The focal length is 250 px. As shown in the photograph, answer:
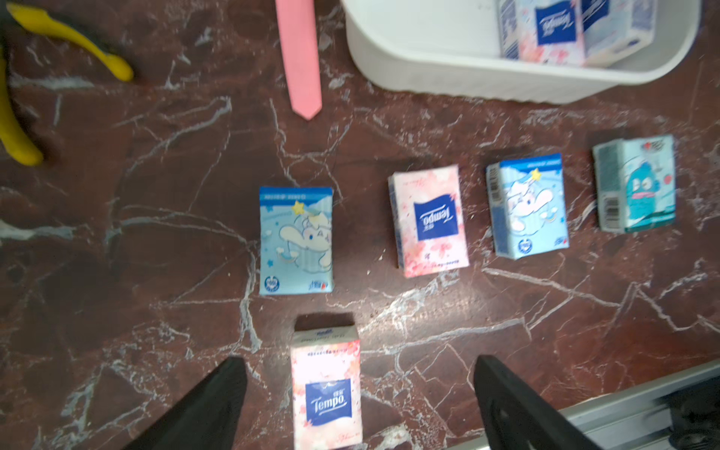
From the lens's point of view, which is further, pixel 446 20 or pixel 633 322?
pixel 633 322

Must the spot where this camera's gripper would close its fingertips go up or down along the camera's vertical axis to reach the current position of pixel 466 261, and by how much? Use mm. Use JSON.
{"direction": "up", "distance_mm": 23}

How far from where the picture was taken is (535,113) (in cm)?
22.9

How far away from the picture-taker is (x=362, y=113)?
21.1 centimetres

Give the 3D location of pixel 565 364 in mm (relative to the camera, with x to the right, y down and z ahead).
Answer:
(195, 124, 237)

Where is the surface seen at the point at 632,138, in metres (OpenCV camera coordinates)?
(0.262, -0.077, 0.241)

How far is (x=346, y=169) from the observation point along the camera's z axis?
210 millimetres

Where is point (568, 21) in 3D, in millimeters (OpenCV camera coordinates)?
(162, -147, 194)

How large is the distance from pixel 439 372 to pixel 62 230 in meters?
0.32

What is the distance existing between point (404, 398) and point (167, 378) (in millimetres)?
194

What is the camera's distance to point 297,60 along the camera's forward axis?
0.20m

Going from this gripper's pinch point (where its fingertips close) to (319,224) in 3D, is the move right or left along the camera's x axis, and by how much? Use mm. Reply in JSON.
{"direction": "left", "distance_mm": 29}

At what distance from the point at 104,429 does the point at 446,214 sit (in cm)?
30.5

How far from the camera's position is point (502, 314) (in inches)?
9.02

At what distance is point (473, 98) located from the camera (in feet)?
0.73

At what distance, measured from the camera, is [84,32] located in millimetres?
173

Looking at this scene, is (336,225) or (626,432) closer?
(336,225)

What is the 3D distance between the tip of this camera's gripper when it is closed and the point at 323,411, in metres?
0.12

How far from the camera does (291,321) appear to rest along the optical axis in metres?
0.21

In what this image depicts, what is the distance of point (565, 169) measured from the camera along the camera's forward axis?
234 millimetres

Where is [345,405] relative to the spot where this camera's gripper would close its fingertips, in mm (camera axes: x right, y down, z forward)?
(-10, 74, 89)

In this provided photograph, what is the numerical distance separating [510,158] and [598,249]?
0.394ft

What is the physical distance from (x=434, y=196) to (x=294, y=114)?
127 mm

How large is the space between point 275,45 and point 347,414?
27.2 cm
